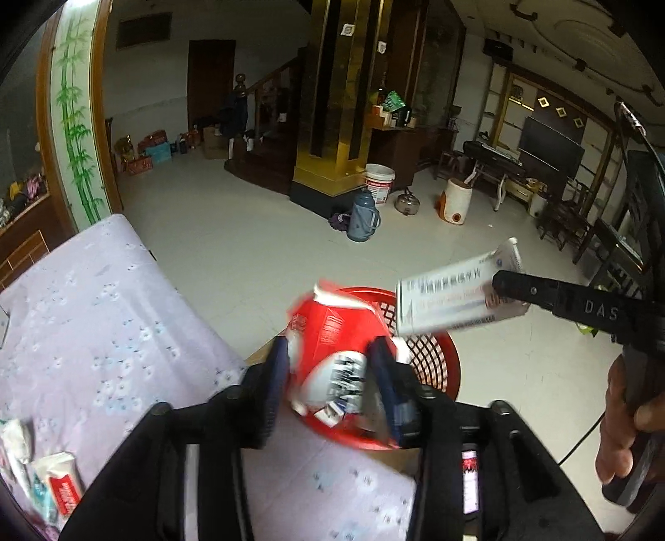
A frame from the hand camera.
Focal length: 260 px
Please identify which of the point at (x=422, y=395) and the point at (x=280, y=226) is nearest the camera.
the point at (x=422, y=395)
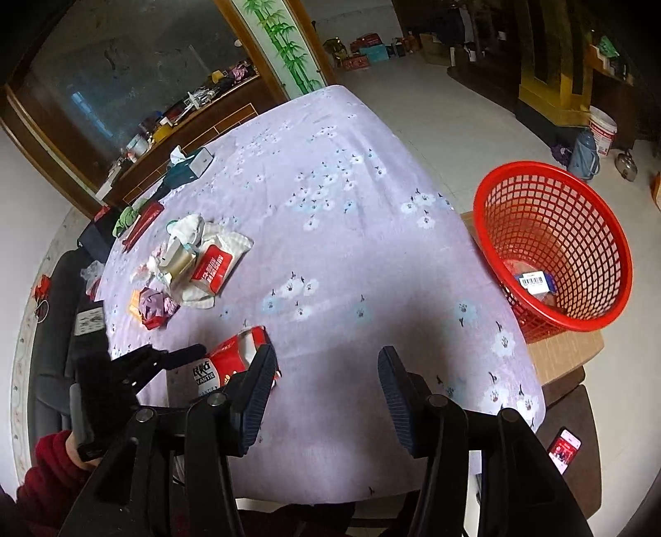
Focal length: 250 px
Please identify which of the point at (x=350, y=261) and the point at (x=387, y=173) is nearest the camera.
the point at (x=350, y=261)
